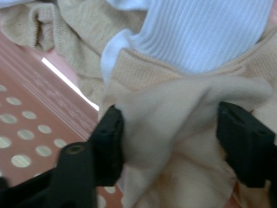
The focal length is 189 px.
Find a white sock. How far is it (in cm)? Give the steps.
Location: (208, 29)
Edge pixels: (109, 41), (257, 41)
Span in the image = 257 − 109 = 148 px
Actual span ≈ 8.7 cm
Distance = focal length × actual span / span in the image = 189 × 8.7 / 148 = 11.1 cm
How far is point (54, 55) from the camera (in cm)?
14.5
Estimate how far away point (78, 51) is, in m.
0.127
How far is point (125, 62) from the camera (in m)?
0.108
